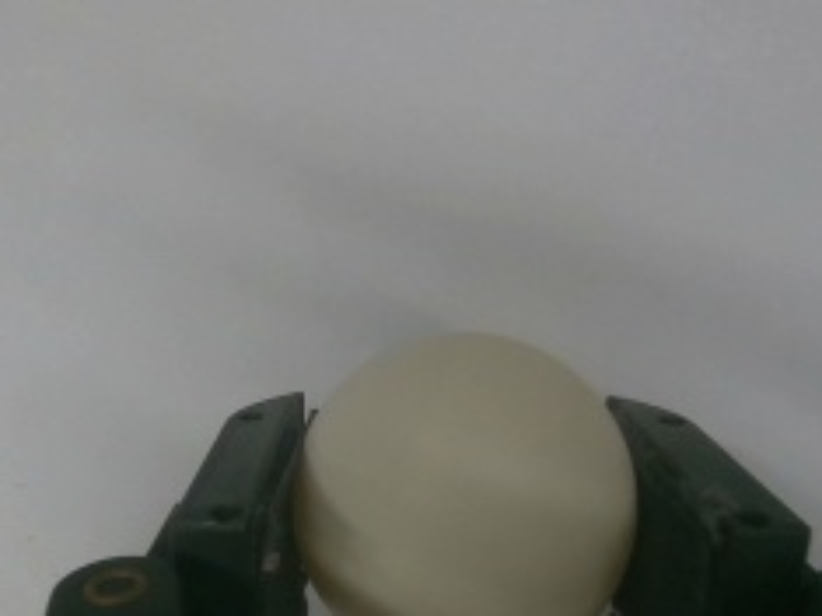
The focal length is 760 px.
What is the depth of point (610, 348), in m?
0.143
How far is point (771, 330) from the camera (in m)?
0.142
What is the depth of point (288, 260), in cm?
15.2
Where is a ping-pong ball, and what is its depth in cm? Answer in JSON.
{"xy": [529, 516], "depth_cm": 7.8}
